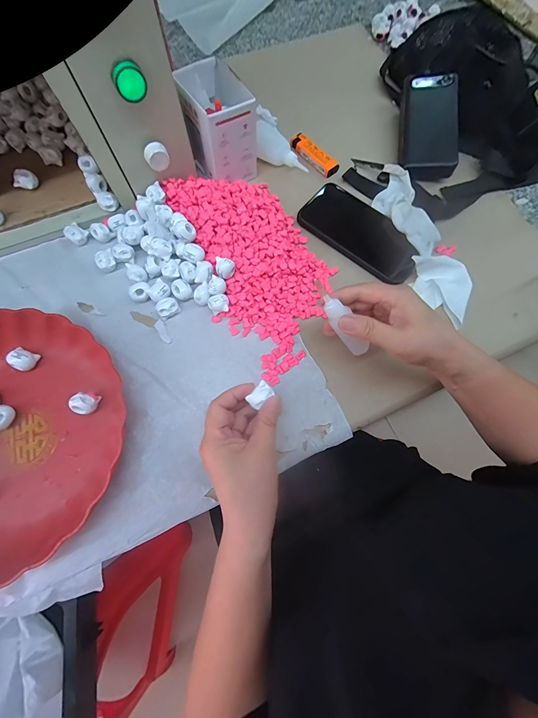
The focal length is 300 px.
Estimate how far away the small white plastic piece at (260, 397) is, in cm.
27.9
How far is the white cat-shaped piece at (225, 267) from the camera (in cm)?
33.5
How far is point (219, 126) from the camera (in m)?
0.34
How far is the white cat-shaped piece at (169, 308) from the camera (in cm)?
34.6
